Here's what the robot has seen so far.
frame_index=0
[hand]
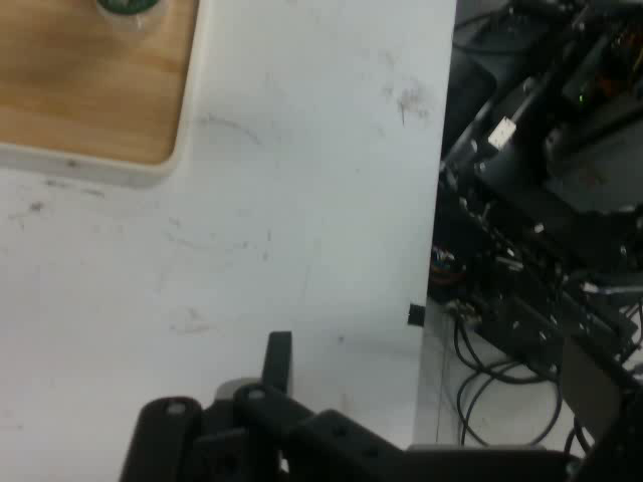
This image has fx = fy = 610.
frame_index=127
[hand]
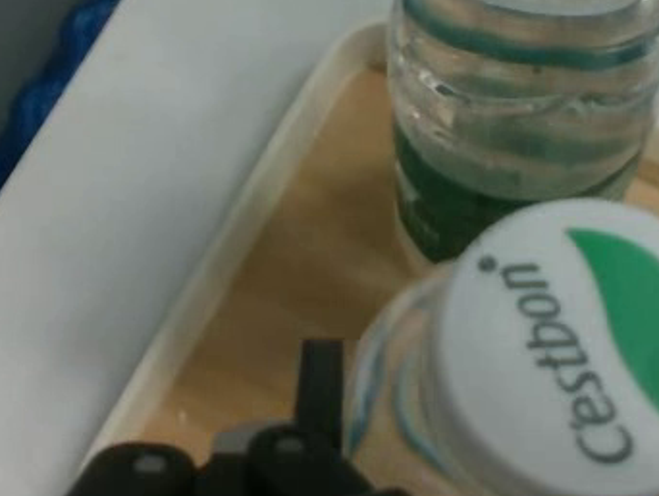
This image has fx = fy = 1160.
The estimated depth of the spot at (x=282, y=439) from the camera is 13.6 cm.
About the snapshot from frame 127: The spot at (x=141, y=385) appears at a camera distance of 33.8 cm.
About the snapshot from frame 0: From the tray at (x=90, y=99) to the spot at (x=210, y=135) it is 9.5 cm.
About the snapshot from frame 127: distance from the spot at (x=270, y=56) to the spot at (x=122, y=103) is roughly 5.1 cm
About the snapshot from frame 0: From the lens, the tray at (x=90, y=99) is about 48.0 cm away.
